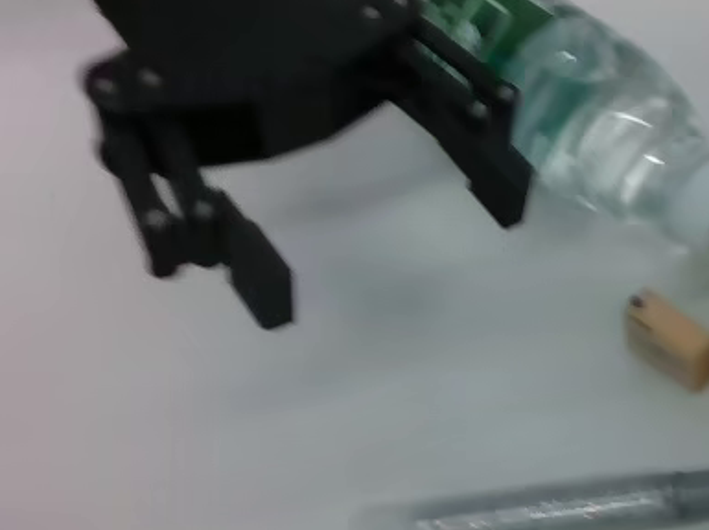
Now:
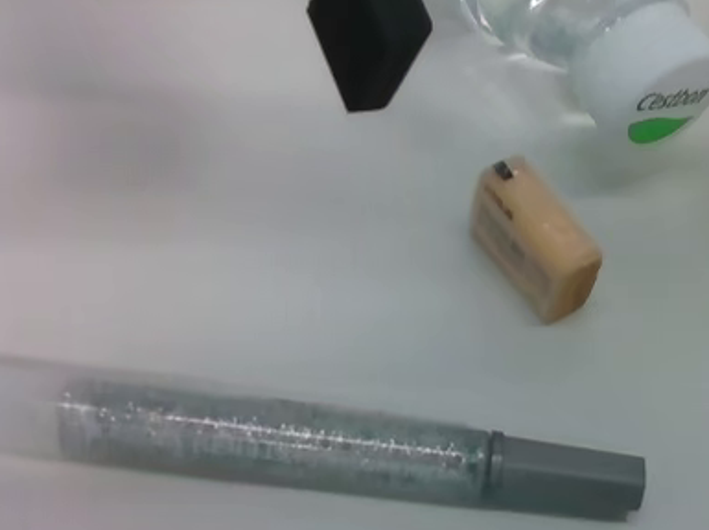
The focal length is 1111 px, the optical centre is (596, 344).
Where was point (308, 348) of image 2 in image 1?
[544, 452]
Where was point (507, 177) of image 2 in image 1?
[640, 305]
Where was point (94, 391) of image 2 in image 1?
[428, 511]
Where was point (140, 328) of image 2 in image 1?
[441, 467]
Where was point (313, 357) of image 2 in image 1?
[549, 457]
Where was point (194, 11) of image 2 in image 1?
[415, 257]
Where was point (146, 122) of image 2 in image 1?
[407, 338]
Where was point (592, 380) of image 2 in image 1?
out of view
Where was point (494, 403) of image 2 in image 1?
[673, 456]
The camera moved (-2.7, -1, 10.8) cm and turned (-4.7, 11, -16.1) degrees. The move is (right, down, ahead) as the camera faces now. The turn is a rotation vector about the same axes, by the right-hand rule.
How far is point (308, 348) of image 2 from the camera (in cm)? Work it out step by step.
In image 1: (544, 452)
Lens distortion: small
Corrected for the turn = (544, 452) rotated by (4.7, -11, 16.1) degrees = (313, 314)
Shift in y = 314 - 348 = -34 px
Pixels from centre = 314 - 344 = -30 px
Depth = (focal length · move down - pixels from centre · move ahead) / shift = (1111 · (-1) - (-30) · 10.8) / (-34) = (-1111 - (-324)) / (-34) = -787 / (-34) = 23.1 cm
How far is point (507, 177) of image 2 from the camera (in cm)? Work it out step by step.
In image 1: (640, 305)
Lens distortion: small
Corrected for the turn = (640, 305) rotated by (4.7, -11, 16.1) degrees = (450, 197)
Shift in x = 450 - 507 = -57 px
Pixels from centre = 450 - 596 = -146 px
Depth = (focal length · move right - pixels from centre · move ahead) / shift = (1111 · (-2.7) - (-146) · 10.8) / (-57) = (-2999.7 - (-1576.8)) / (-57) = -1422.9 / (-57) = 25.0 cm
